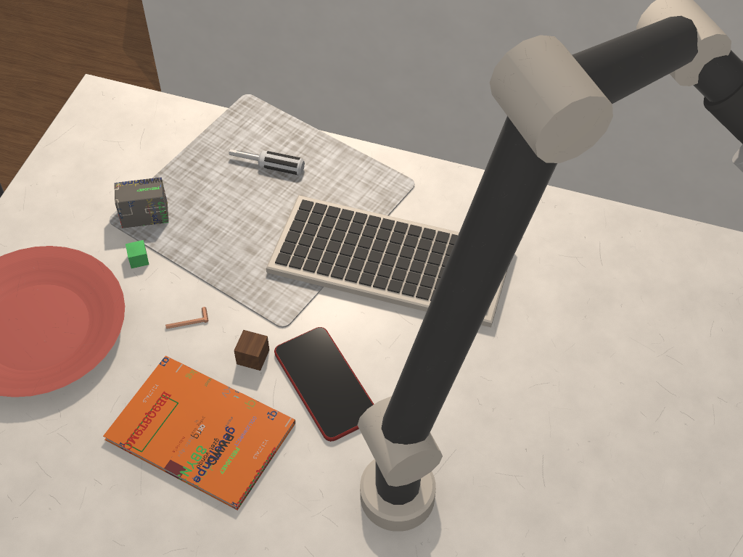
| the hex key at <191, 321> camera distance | 1.4 metres |
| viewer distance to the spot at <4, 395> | 1.3 metres |
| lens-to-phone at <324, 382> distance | 1.4 metres |
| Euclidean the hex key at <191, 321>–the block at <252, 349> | 0.1 metres |
